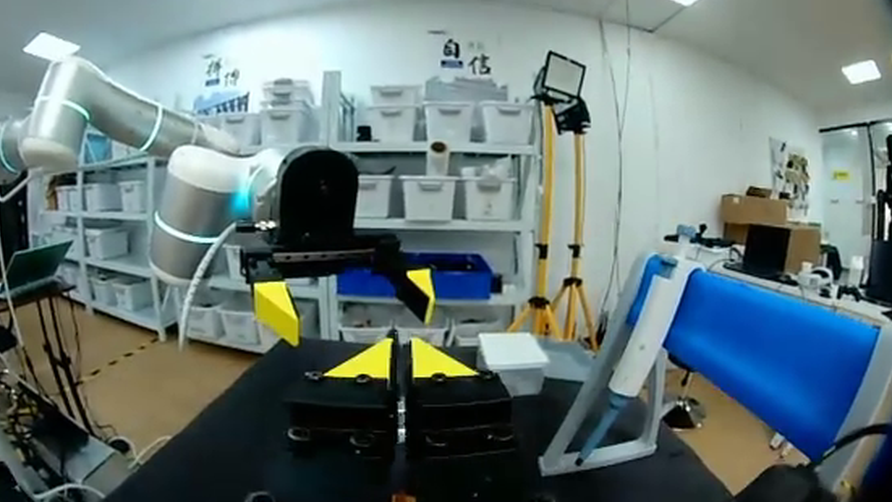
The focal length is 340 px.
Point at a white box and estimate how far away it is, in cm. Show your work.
Location: (426, 195)
Endpoints: (404, 197), (453, 199)
Size in pixels = √((453 - 404)² + (199 - 197)²) = 49 px
Physical size ≈ 25.0 cm
Distance from the camera = focal length · physical size / size in pixels = 340 · 25.0 / 49 = 173.5 cm
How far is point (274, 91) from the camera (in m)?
1.902
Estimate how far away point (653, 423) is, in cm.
27.7
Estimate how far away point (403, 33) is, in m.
2.301
